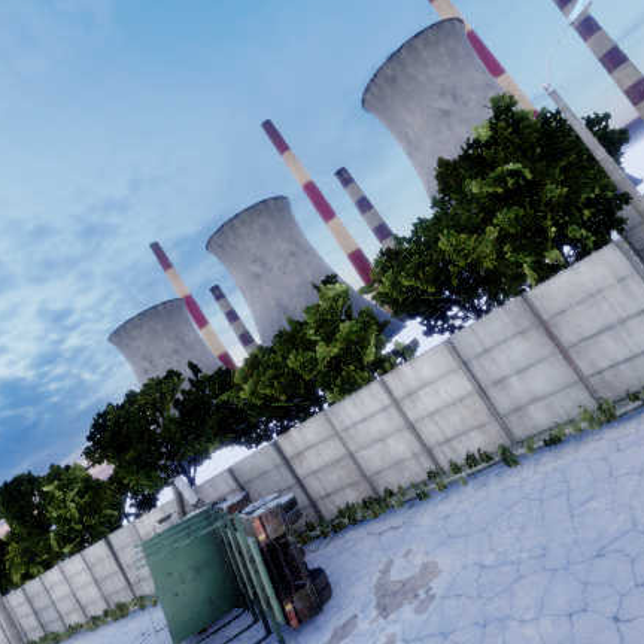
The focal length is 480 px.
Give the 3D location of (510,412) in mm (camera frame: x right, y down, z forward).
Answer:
(5743, 2654, 14723)

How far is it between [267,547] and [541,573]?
676 centimetres

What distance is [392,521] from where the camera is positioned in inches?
613

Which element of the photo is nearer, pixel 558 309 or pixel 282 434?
pixel 558 309

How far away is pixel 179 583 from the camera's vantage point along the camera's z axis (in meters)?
16.8

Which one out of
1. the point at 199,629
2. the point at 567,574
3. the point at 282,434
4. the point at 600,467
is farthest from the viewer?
the point at 282,434

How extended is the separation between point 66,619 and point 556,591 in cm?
3349

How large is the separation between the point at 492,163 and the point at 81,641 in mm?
30938

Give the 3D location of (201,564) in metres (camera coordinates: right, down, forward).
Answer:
(-4.05, 8.10, 17.23)

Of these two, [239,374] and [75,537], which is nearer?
[239,374]

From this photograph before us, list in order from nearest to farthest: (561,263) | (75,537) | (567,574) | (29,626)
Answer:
(567,574)
(561,263)
(75,537)
(29,626)

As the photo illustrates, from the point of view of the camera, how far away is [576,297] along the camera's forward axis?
12.9 meters

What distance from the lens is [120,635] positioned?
2344cm

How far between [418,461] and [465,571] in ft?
19.7

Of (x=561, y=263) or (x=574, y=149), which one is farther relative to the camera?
(x=574, y=149)

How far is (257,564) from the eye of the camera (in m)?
12.8

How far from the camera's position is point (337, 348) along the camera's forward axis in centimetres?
1979

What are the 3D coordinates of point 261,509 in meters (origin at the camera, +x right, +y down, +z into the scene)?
(-1.68, 5.19, 14.15)

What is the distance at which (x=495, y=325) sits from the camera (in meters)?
14.4

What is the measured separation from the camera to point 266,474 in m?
20.2

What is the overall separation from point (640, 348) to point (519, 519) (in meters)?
5.58

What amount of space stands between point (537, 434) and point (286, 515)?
7627mm

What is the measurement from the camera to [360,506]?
1830 cm
